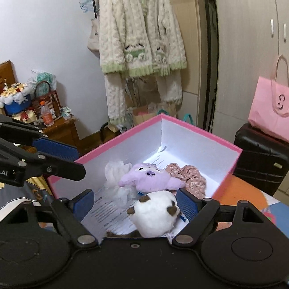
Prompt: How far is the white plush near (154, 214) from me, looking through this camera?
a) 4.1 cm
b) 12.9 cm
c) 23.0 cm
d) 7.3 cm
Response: c

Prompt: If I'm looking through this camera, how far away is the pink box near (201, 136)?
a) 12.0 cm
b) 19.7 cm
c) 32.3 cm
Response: c

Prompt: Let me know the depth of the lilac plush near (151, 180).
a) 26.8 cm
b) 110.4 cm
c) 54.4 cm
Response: a

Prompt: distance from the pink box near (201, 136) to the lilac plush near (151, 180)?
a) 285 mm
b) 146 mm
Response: b

